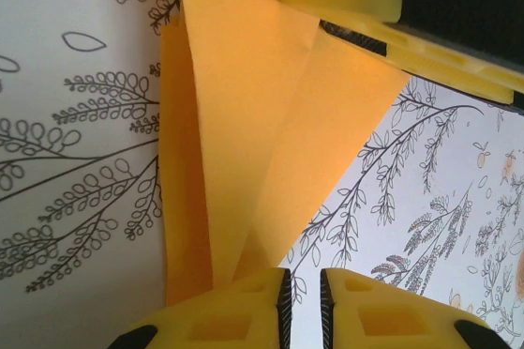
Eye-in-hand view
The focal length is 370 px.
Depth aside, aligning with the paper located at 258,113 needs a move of 1 cm to the left and 4 cm up.
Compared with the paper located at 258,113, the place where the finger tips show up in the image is lower.
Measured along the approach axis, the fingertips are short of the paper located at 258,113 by 1 cm.
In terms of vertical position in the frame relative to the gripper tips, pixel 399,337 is further down.
